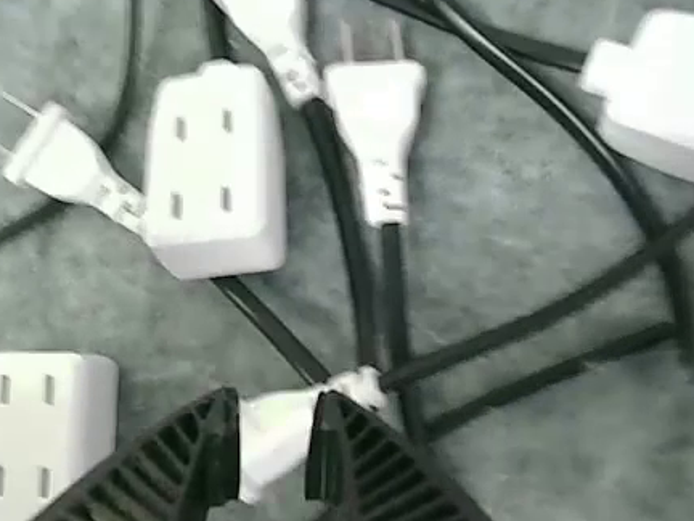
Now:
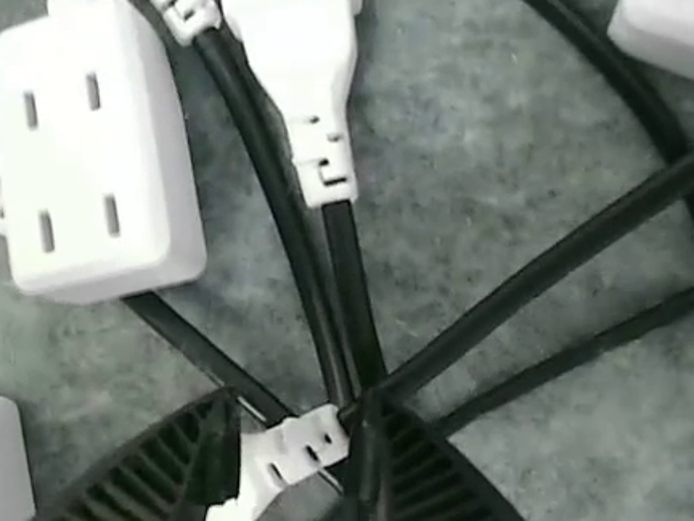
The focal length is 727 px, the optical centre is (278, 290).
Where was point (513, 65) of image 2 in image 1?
[528, 149]
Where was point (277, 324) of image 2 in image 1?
[331, 323]
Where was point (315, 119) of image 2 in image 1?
[383, 163]
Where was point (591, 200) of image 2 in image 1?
[583, 250]
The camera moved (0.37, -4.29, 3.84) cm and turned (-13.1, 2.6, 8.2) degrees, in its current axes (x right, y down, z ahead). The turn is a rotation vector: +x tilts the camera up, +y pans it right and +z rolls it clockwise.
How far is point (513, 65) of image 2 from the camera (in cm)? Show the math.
Match in image 1: (528, 149)
Lens distortion: small
Corrected for the turn = (528, 149) rotated by (13.1, -2.6, -8.2) degrees = (474, -66)
Parallax in y = -66 − 65 = -131 px
Pixels from centre = -66 − 290 = -356 px
Depth = (focal length × move down − pixels from centre × move ahead) / parallax = (727 × (-4.29) − (-356) × 3.84) / (-131) = (-3118.83 − (-1367.04)) / (-131) = -1751.79 / (-131) = 13.4 cm
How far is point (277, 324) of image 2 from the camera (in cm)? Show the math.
Match in image 1: (331, 323)
Lens distortion: small
Corrected for the turn = (331, 323) rotated by (13.1, -2.6, -8.2) degrees = (291, 150)
Parallax in y = 150 − 324 = -174 px
Pixels from centre = 150 − 290 = -140 px
Depth = (focal length × move down − pixels from centre × move ahead) / parallax = (727 × (-4.29) − (-140) × 3.84) / (-174) = (-3118.83 − (-537.6)) / (-174) = -2581.23 / (-174) = 14.8 cm
